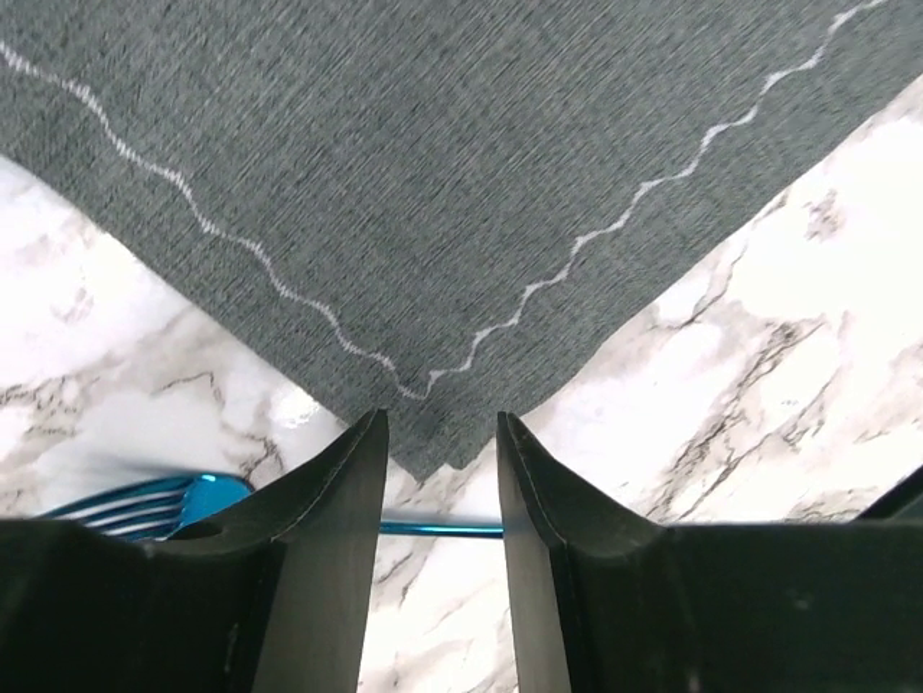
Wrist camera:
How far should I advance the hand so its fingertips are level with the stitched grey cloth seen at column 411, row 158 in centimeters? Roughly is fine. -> 5 cm
